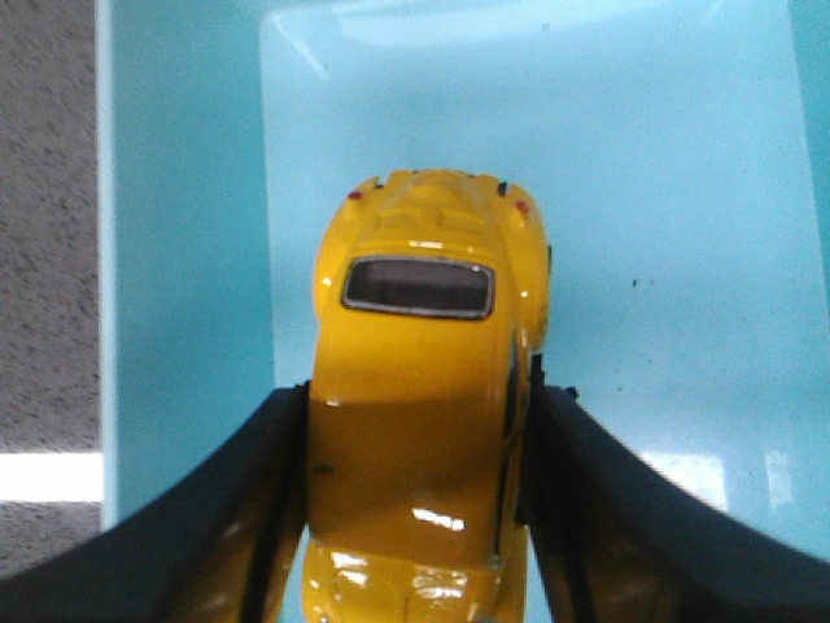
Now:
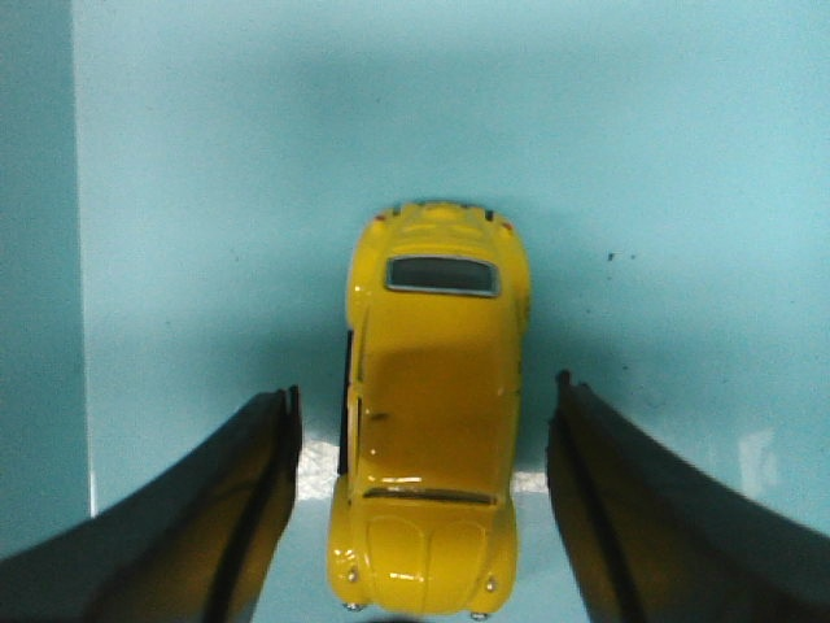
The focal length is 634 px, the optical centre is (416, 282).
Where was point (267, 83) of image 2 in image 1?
hidden
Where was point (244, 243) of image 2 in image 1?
hidden
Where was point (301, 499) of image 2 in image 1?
hidden
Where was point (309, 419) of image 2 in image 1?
hidden
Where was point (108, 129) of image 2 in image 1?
[291, 222]
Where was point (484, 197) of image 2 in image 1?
hidden
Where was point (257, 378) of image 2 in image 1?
hidden
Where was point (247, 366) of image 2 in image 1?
hidden
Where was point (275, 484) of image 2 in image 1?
on the gripper
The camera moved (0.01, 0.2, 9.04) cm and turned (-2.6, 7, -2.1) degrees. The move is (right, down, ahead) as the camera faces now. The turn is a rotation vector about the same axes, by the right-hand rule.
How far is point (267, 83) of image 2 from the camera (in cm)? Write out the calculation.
In image 1: hidden, so can't triangulate
Depth ≈ 18.6 cm
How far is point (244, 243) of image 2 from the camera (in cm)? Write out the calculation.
In image 1: hidden, so can't triangulate
Depth ≈ 18.5 cm
